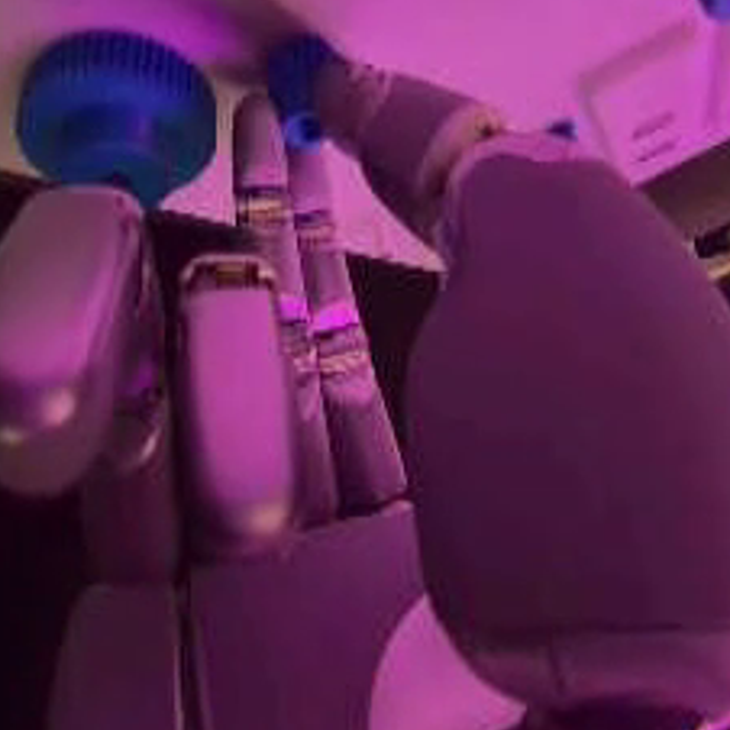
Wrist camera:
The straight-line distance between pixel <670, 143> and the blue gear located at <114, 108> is 10.5in.
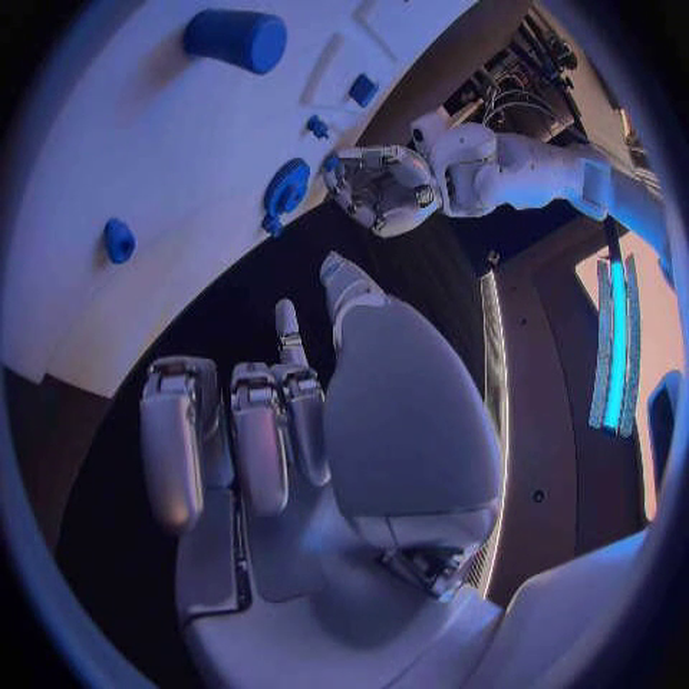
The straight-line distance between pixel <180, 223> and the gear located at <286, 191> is 4.5in.
